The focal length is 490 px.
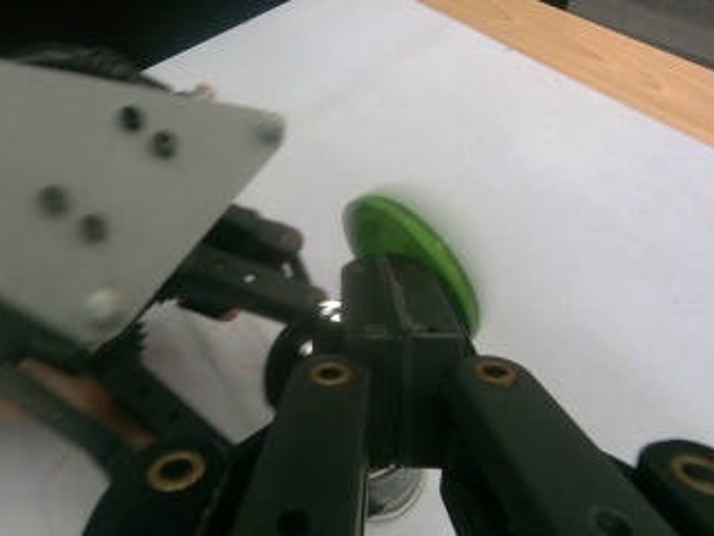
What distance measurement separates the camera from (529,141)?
302mm

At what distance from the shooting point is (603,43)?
0.381 meters

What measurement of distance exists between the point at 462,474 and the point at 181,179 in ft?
0.225

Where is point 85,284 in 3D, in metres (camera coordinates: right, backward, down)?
(-0.036, -0.062, 0.002)

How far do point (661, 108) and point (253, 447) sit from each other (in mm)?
369

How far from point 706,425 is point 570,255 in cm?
9.2

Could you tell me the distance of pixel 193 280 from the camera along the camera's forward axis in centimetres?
13.4

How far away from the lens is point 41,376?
94 mm

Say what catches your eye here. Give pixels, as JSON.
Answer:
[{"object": "green lid", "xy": [382, 226]}]

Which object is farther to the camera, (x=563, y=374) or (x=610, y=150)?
(x=610, y=150)

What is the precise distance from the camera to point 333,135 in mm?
324

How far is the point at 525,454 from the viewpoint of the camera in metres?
0.066

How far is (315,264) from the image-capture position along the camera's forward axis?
26.5 cm

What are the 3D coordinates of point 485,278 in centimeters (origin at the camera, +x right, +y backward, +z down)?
(6.5, -24.9, 0.5)

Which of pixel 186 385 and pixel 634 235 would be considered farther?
pixel 634 235

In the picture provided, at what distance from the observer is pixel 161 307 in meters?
0.259

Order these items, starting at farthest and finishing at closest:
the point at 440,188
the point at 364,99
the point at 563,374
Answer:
the point at 364,99 > the point at 440,188 > the point at 563,374

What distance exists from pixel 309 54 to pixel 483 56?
13.3cm
